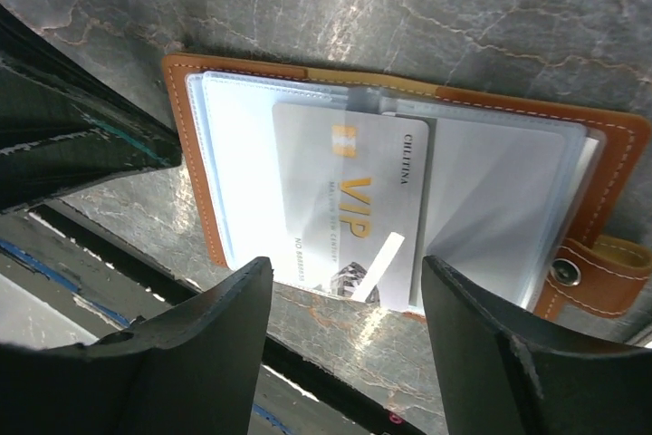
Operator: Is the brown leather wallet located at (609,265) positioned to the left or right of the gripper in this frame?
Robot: right
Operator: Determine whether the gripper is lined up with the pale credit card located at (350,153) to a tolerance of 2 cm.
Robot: No
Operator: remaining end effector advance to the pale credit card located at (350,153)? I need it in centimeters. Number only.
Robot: 2
